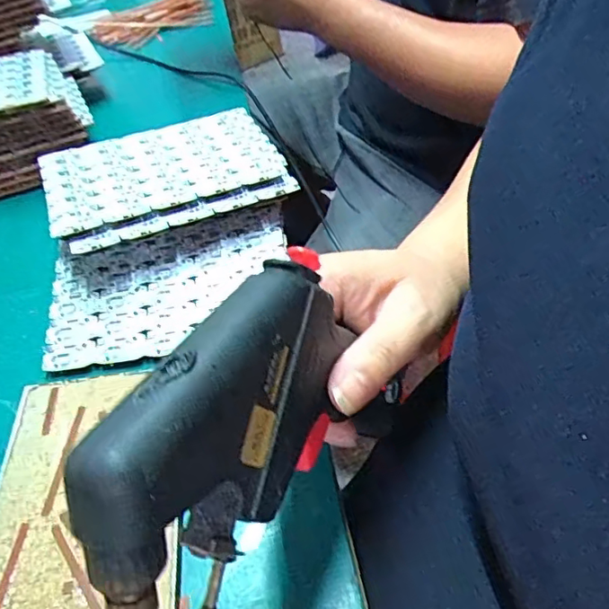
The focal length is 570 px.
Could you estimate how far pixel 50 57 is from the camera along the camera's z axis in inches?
20.77

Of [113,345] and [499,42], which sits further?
[499,42]

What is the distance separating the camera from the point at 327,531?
26.3 centimetres

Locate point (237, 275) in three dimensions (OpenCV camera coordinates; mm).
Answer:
(-43, -19, 365)

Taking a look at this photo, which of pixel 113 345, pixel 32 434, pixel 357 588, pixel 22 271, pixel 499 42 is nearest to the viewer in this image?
pixel 357 588

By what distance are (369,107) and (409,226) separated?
0.174m

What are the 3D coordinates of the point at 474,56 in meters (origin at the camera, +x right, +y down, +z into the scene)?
(0.156, -0.228, 0.519)

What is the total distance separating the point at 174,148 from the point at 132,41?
0.394 m

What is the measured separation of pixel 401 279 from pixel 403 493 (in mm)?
101

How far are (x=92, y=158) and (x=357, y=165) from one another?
0.420 m

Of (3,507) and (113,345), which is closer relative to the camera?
(3,507)

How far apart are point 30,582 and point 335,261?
0.619 feet

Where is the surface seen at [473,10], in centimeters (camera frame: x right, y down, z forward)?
(16.0, -27.7, 53.4)

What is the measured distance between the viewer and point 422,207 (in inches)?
25.76

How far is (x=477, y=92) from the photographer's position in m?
0.542

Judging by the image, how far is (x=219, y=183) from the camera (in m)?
0.373

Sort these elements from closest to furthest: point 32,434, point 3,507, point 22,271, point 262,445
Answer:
point 262,445 < point 3,507 < point 32,434 < point 22,271

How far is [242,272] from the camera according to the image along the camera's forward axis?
0.367 metres

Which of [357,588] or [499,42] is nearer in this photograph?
[357,588]

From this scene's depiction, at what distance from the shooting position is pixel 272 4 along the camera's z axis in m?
0.524

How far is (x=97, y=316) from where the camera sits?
35.0 cm

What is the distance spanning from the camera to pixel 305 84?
40.36 inches

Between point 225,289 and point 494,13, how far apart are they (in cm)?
37.4
